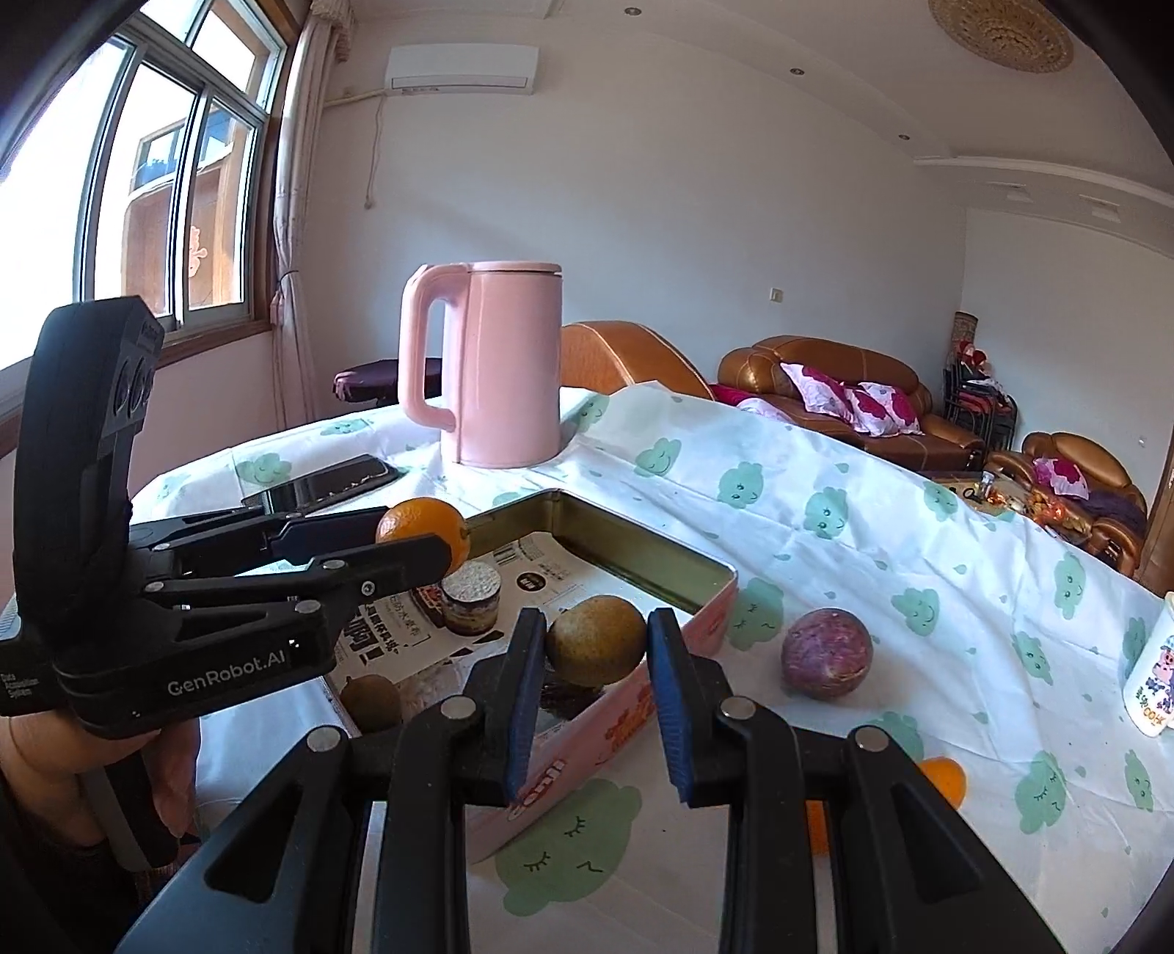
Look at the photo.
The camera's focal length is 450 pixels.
Input: Hey, how wide's the brownish-green fruit at x=596, y=641? A rough figure will do.
Output: 3 centimeters
Input: Estimate the real-world distance between the pink electric kettle at x=503, y=310 and the brownish-green fruit at x=596, y=641.
A: 77 centimeters
B: 38 centimeters
Output: B
Input: How far off is the pink electric kettle from whoever took this picture?
A: 26 centimeters
B: 62 centimeters
C: 40 centimeters
D: 17 centimeters
Output: C
